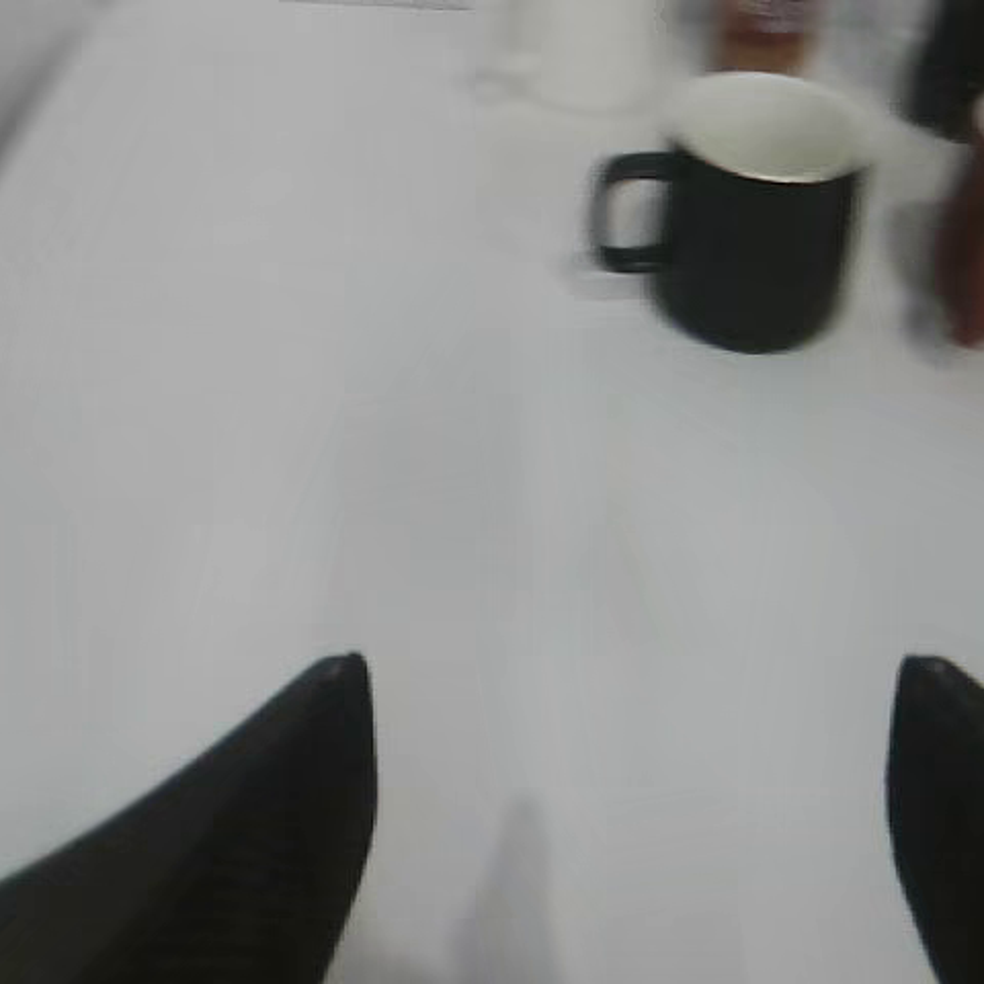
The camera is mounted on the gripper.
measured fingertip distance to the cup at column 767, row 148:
14 inches
